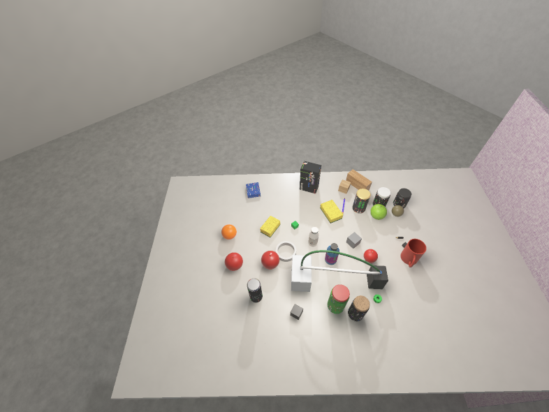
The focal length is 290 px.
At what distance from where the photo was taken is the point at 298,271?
1192 mm

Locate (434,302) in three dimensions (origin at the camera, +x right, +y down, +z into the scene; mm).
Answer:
(654, 392, 1201)

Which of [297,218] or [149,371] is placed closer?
[149,371]

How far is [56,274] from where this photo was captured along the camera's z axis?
232.4 cm

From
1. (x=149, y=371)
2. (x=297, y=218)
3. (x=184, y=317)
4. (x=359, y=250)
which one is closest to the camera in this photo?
(x=149, y=371)

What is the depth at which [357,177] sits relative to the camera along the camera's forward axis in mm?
1537

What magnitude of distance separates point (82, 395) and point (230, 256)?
1489mm

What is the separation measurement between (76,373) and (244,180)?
166.6 centimetres

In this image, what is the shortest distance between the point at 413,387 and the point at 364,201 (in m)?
0.752

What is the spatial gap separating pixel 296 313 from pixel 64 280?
2064 mm

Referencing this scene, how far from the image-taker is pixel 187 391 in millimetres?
1041

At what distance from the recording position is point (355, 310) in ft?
3.556

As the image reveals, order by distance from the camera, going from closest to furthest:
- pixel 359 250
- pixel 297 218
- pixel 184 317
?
pixel 184 317
pixel 359 250
pixel 297 218

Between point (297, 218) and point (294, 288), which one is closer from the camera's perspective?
point (294, 288)

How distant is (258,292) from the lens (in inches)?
44.80

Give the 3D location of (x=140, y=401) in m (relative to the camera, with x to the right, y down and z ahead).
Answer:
(-0.818, 1.192, 1.798)

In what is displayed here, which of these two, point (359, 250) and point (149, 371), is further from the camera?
point (359, 250)

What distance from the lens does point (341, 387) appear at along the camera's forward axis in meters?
1.033

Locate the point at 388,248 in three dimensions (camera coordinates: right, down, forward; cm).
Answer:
(52.6, 19.5, 135.4)

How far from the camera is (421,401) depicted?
69.12 inches

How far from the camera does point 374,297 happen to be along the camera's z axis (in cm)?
120.3

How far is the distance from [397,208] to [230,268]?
33.01 inches

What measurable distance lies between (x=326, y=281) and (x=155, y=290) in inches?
29.01
